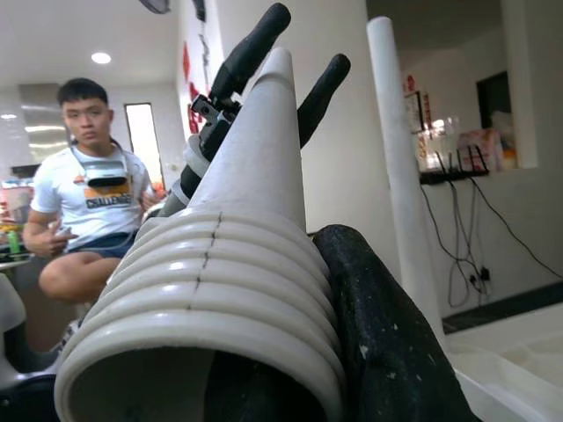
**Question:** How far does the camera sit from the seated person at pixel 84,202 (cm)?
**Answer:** about 131.5 centimetres

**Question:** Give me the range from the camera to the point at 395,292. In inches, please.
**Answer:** about 2.5 inches

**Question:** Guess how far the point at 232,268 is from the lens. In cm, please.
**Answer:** about 6.3 centimetres

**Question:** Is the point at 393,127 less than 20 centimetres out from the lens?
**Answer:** no

